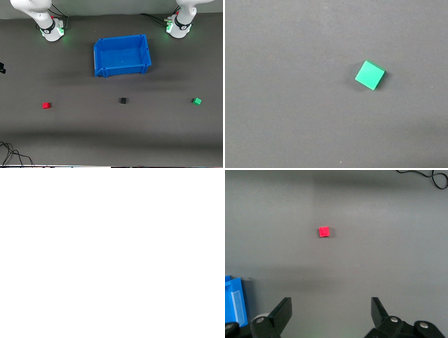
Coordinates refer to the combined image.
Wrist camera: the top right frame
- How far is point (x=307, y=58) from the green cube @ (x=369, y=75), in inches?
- Approximately 4.3 in.
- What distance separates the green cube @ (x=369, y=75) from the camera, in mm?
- Approximately 543 mm.
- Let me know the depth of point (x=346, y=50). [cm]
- Approximately 56.2 cm.
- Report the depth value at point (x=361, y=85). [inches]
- Approximately 22.2 in.
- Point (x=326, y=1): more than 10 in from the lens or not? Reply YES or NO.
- YES.
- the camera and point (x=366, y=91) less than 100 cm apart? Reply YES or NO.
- YES.
